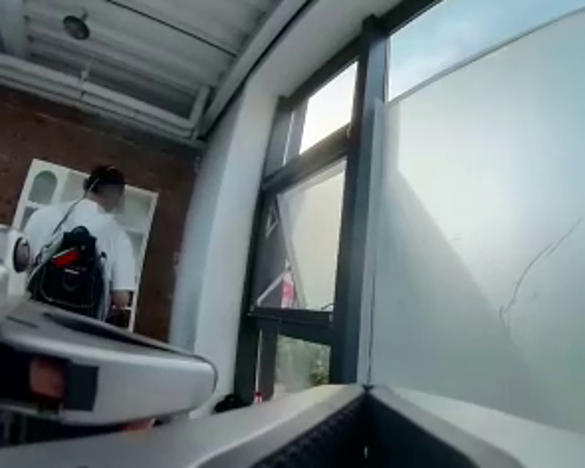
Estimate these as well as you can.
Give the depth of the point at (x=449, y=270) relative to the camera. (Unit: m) 0.74 m
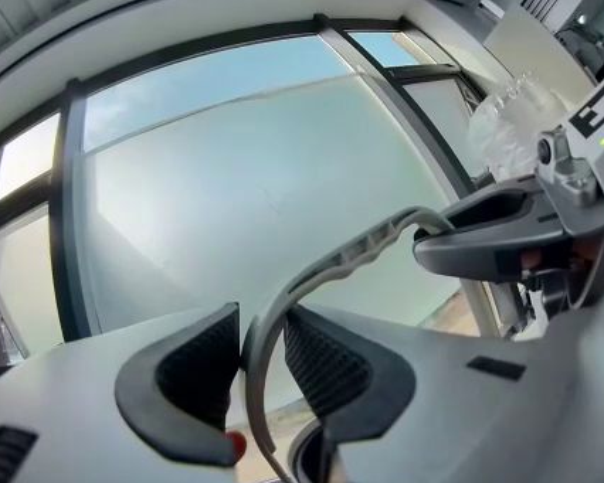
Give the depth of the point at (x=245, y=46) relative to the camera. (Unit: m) 0.91 m
